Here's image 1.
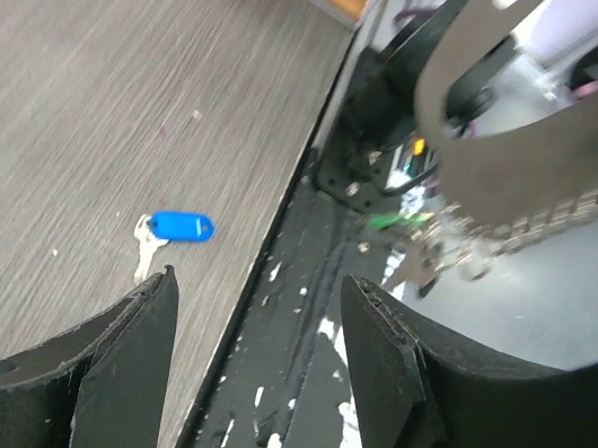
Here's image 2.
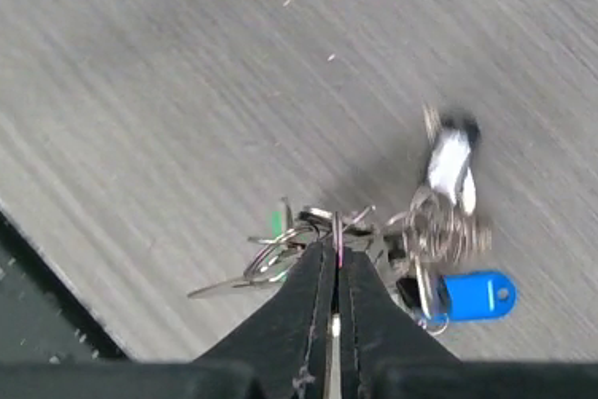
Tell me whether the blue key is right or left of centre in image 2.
Right.
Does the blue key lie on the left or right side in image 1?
Left.
